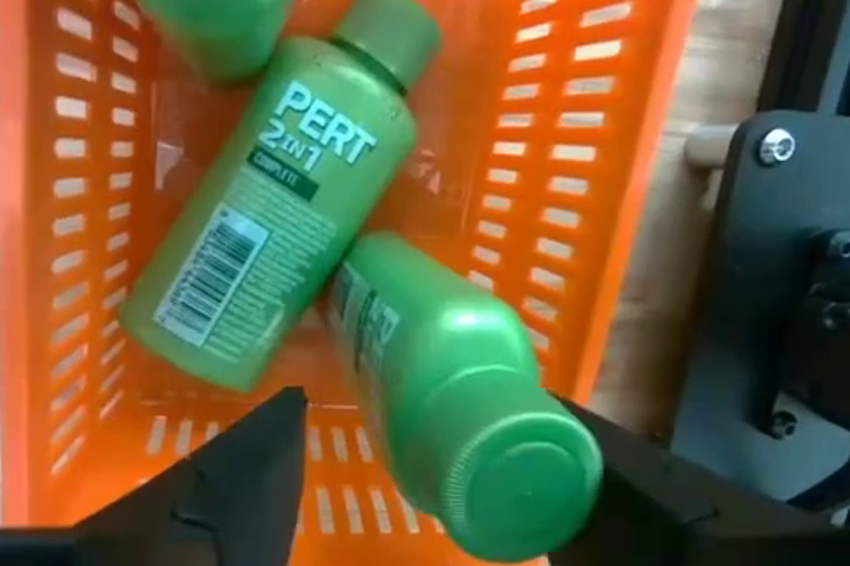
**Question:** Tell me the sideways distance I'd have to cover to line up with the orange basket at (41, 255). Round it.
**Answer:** 7 centimeters to the left

